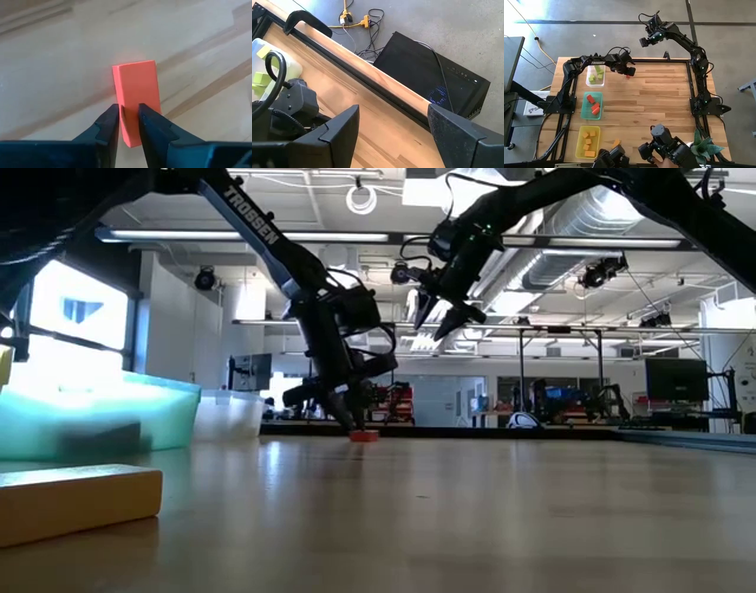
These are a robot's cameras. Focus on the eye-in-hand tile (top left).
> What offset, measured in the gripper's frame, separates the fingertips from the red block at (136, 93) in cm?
right by 0.3 cm; up by 1.6 cm; back by 0.4 cm
